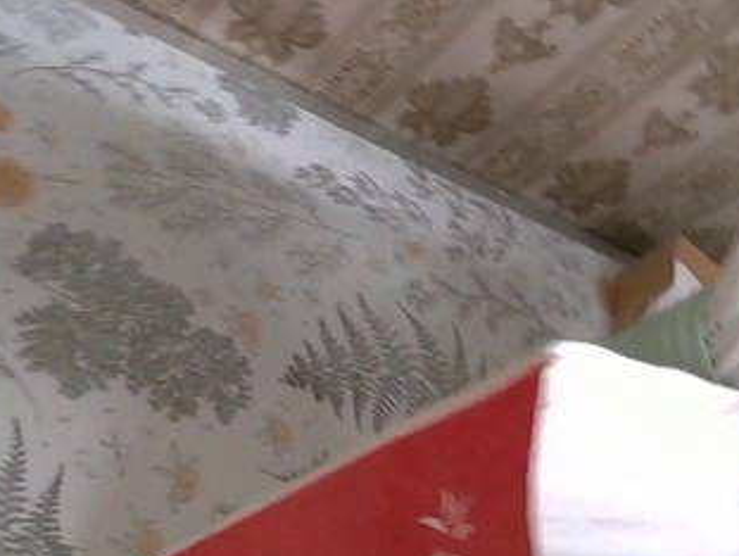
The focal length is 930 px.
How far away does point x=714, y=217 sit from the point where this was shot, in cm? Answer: approx. 76.6 cm
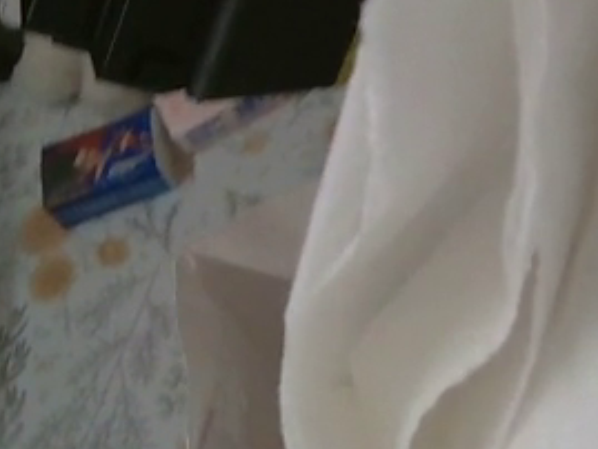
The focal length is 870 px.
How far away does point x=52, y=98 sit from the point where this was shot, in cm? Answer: approx. 63.9 cm
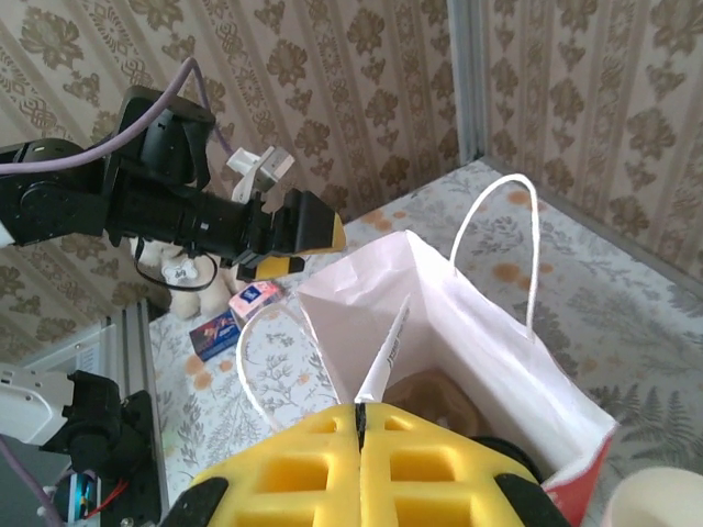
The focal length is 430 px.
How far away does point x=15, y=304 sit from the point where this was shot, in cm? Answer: approx. 71.3 cm
